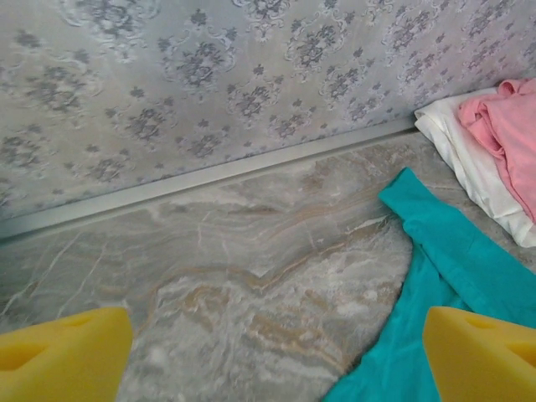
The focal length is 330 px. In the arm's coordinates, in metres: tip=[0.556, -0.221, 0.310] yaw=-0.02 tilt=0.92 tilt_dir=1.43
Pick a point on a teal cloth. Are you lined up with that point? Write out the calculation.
Teal cloth: at (461, 270)
Going straight down, the gripper lands at: (235, 356)
Offset right in the image ≈ 0.280 m
Offset up in the image ≈ 0.100 m
Image right, in the arm's axes = (cos(yaw), sin(yaw)) = (cos(-0.02), sin(-0.02)) = (1.000, -0.020)
Image up, in the arm's axes = (-sin(yaw), cos(yaw)) = (0.020, 1.000)
Move = offset right * image right + offset up * image up = 0.280 * (1.000, -0.020) + 0.100 * (0.020, 1.000) = (0.282, 0.094) m
Goal = tip + move = (0.556, -0.221) + (0.282, 0.094) = (0.838, -0.127) m
Distance to move = sqrt(0.282^2 + 0.094^2) = 0.297 m
Lined up (within 0.02 m)? 0.297 >= 0.02, so no
